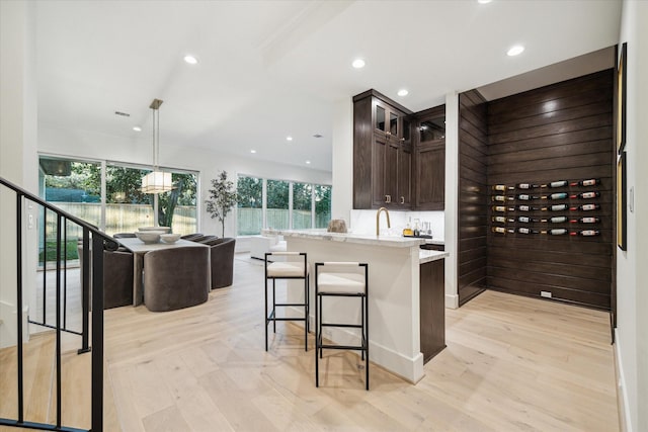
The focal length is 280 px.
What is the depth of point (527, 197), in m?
3.985
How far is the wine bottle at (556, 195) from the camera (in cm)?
372.7
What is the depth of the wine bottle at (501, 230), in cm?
423.6
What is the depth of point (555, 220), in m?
3.749
